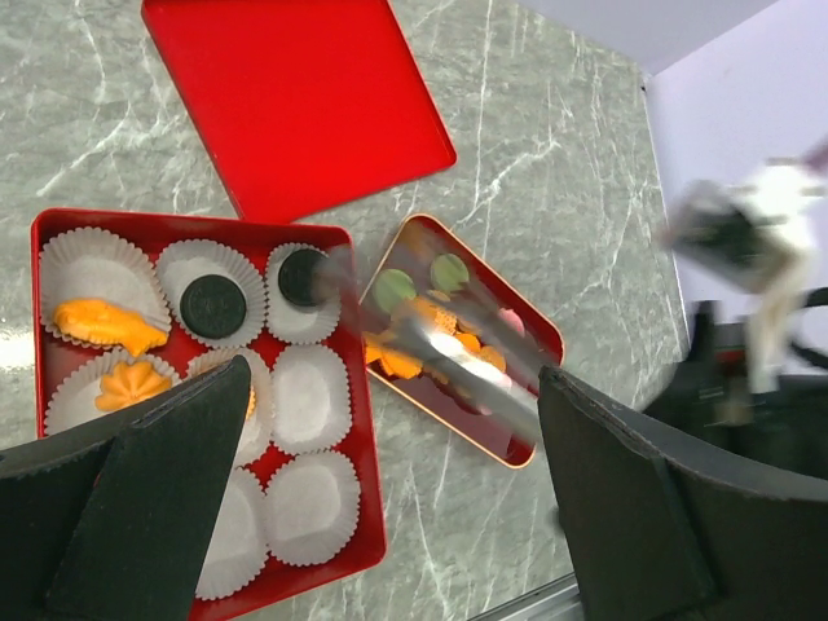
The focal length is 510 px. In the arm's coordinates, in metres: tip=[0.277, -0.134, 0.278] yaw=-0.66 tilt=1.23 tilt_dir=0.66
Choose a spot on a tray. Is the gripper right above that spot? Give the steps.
Tray: pixel (150, 232)
Going straight down, the gripper lands at: (194, 418)
Gap right in the image: about -0.050 m
Gap up in the image: about 0.117 m
Image right, in the arm's axes = (cos(yaw), sin(yaw)) = (cos(-0.66), sin(-0.66)) = (0.790, -0.613)
Image up, in the arm's axes = (-sin(yaw), cos(yaw)) = (0.613, 0.790)
Move = gap right * image right + gap up * image up = -0.050 * (0.790, -0.613) + 0.117 * (0.613, 0.790) = (0.032, 0.123) m
Goal = tip + move = (0.277, -0.134) + (0.032, 0.123) = (0.309, -0.011) m
Distance to move = sqrt(0.032^2 + 0.123^2) = 0.127 m
Lined up (within 0.02 m)? 0.127 >= 0.02, so no
